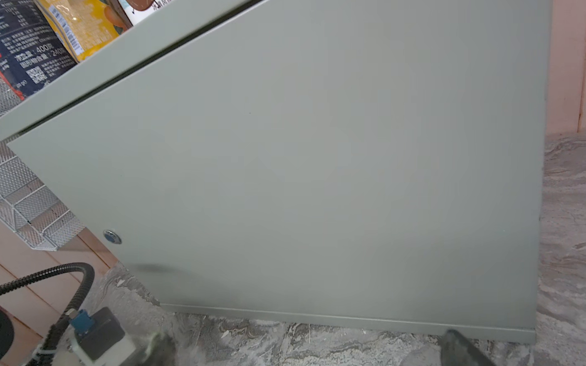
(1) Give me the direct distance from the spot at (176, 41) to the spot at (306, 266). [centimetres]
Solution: approximately 22.2 cm
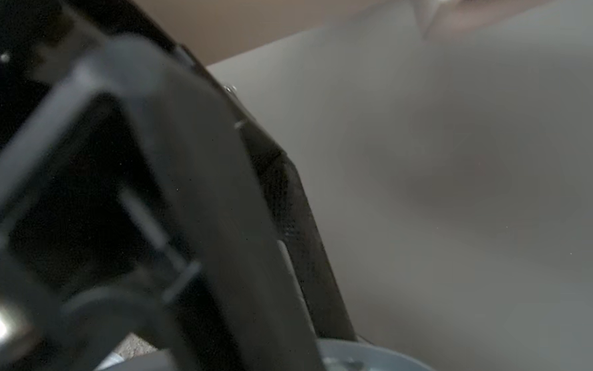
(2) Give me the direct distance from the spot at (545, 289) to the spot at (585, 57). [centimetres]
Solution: approximately 9.9 cm
